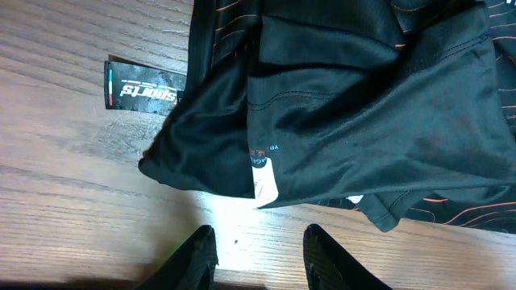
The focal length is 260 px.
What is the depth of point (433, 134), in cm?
17.2
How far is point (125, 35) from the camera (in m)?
0.146
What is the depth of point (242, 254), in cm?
25.5
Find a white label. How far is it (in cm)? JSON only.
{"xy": [265, 176], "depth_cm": 17.9}
